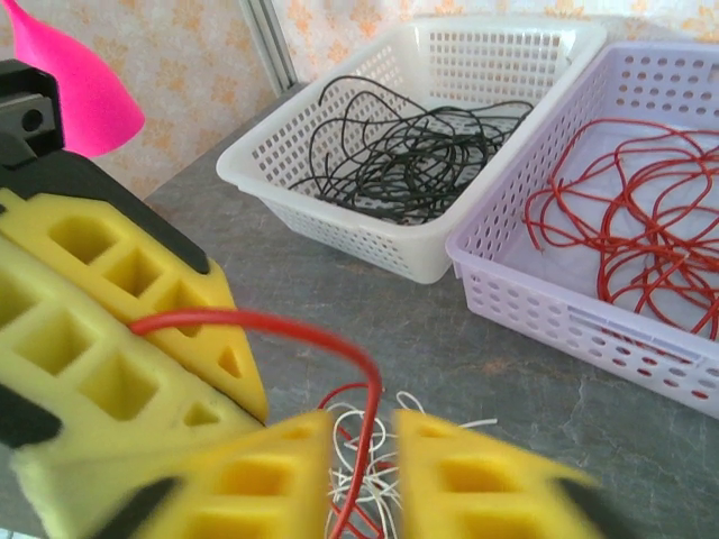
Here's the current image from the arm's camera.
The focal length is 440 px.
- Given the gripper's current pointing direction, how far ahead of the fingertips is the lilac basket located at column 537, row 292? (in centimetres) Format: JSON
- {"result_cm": 16.8}
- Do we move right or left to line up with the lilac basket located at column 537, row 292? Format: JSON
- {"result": "right"}
